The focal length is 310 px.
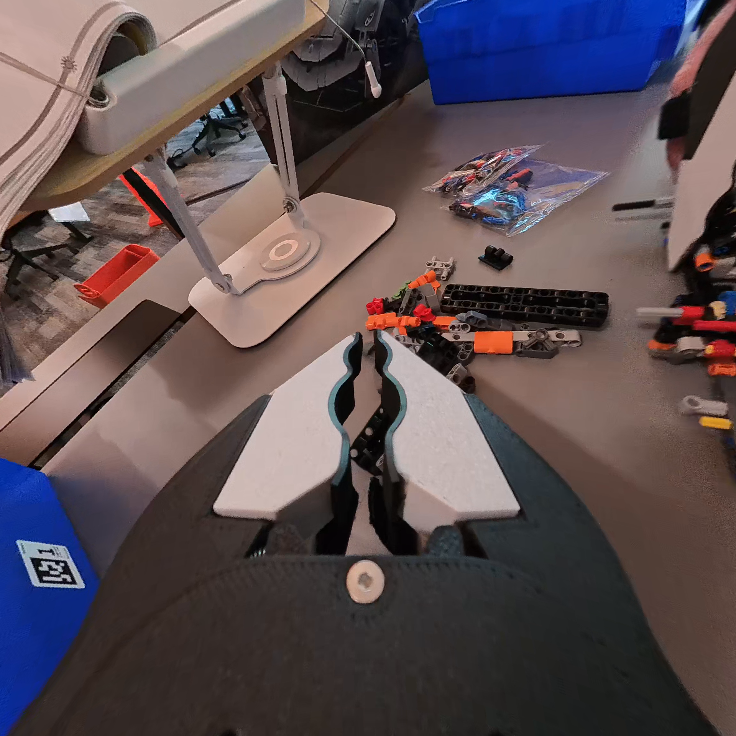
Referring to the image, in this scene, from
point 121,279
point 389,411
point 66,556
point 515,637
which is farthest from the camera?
point 121,279

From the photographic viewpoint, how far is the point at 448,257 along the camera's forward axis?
0.281 metres

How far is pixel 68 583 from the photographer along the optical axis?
0.598 feet

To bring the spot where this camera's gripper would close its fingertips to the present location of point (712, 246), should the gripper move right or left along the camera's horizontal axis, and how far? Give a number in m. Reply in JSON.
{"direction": "right", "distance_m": 0.201}

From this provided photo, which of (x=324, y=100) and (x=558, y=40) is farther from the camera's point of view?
(x=324, y=100)

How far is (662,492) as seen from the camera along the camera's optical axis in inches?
5.79

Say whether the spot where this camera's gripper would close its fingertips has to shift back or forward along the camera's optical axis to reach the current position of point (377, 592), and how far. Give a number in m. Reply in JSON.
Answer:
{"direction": "back", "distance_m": 0.102}

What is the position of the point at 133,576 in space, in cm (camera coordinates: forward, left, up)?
(5.3, 4.0, -3.6)

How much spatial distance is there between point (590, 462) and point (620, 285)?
0.132 metres

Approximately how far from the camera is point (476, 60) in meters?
0.399

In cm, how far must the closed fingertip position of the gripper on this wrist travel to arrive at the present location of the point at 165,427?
21.9

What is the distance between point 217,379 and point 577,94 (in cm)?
52.4

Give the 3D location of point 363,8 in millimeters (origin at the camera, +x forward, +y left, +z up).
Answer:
(439, 6, 512)

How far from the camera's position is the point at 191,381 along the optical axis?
11.38 inches

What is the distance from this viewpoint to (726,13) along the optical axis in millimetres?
158

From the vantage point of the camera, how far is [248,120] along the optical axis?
3617mm

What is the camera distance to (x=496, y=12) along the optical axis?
13.82 inches

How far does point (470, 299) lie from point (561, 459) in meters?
0.125

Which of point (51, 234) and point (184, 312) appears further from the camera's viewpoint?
point (51, 234)

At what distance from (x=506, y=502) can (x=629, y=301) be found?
0.704ft

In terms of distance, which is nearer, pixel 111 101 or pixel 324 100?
pixel 111 101

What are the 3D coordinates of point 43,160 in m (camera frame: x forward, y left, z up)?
(0.149, 0.156, 0.100)

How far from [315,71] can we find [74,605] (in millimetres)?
635

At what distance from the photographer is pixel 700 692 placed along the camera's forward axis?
11.3 centimetres

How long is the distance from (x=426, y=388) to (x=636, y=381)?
157mm

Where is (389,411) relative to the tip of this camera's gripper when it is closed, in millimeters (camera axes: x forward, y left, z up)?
(-45, -7, -31)

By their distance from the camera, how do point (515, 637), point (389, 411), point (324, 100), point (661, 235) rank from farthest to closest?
point (324, 100)
point (661, 235)
point (389, 411)
point (515, 637)
